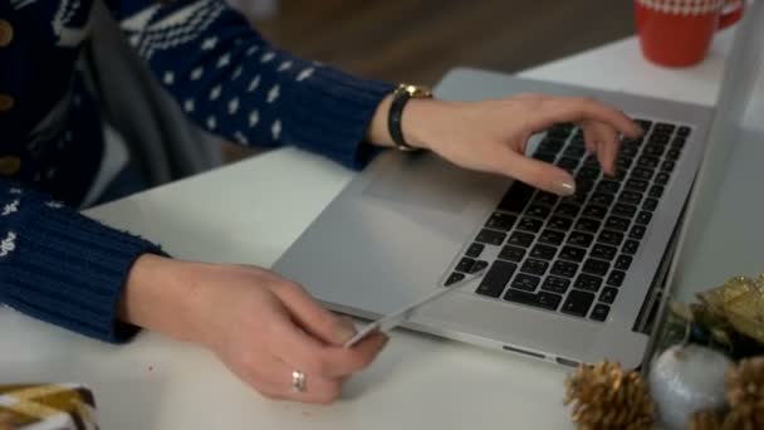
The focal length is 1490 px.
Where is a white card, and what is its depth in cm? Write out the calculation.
Location: (409, 311)
Edges: (344, 345), (484, 269)
Size in the image = sqrt((484 - 344)^2 + (345 - 269)^2) = 159 px
Actual size: about 8.7 cm
Depth = focal length * actual size / size in the image = 1490 * 8.7 / 159 = 81.5 cm
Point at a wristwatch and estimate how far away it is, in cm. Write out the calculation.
Location: (398, 111)
Edges: (396, 146), (411, 84)
Size in the image = sqrt((411 - 396)^2 + (146 - 84)^2) = 64 px
Actual size: about 4.4 cm
Depth = focal length * actual size / size in the image = 1490 * 4.4 / 64 = 102.4 cm
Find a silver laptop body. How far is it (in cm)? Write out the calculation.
Location: (455, 213)
Edges: (274, 269), (681, 213)
Size in the image = sqrt((681 - 274)^2 + (269 - 213)^2) = 411 px
Actual size: about 25.2 cm
Depth = focal length * actual size / size in the image = 1490 * 25.2 / 411 = 91.4 cm
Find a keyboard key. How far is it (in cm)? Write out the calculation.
Location: (534, 299)
Edges: (504, 294), (558, 302)
Size in the image = sqrt((558 - 504)^2 + (302 - 294)^2) = 55 px
Actual size: about 3.2 cm
Depth = focal length * actual size / size in the image = 1490 * 3.2 / 55 = 86.7 cm
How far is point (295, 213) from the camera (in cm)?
98.4
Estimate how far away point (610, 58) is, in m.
1.168
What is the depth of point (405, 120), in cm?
101.1
